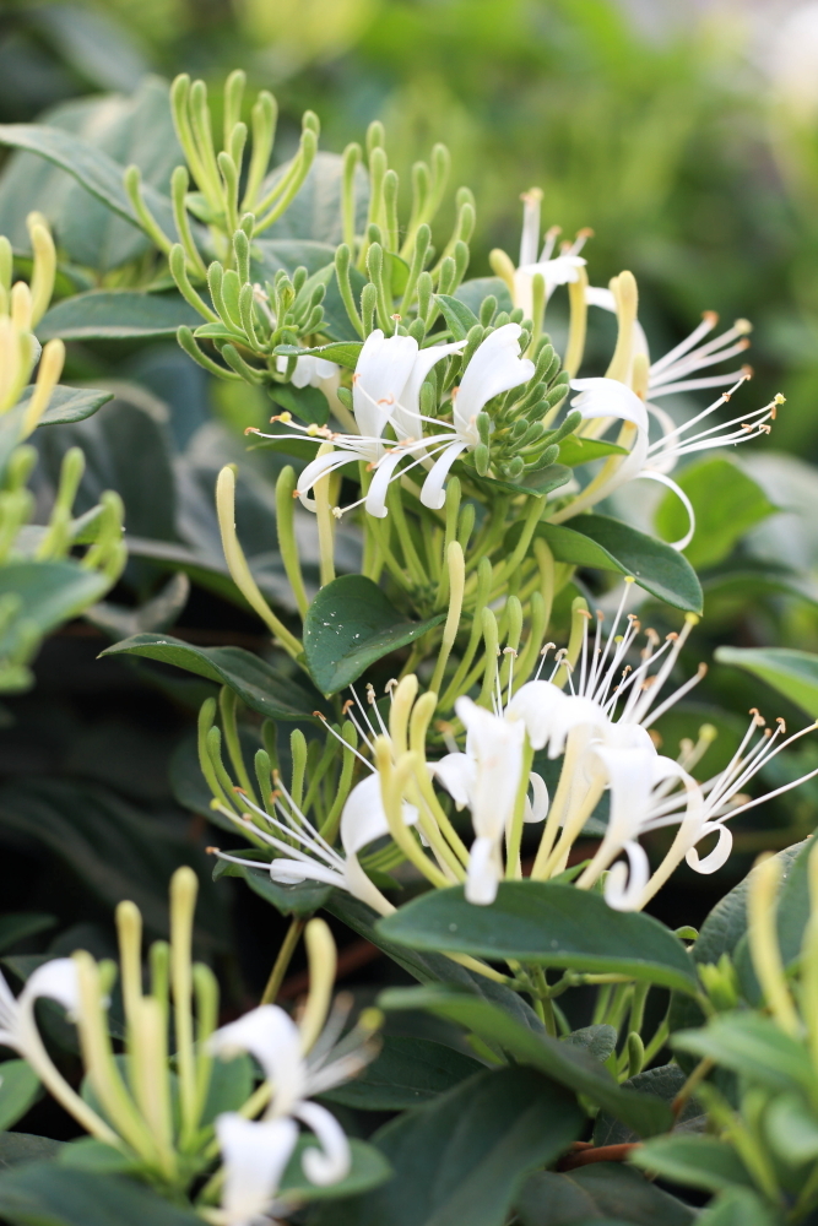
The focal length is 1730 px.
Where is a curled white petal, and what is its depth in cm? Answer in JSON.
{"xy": [330, 1145], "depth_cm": 24.7}
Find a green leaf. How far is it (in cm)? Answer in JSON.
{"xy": [545, 932], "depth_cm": 27.2}
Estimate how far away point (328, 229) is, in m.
0.38
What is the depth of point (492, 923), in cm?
27.1
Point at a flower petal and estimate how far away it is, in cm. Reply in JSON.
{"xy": [267, 1050], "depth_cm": 24.9}
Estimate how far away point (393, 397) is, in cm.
30.1
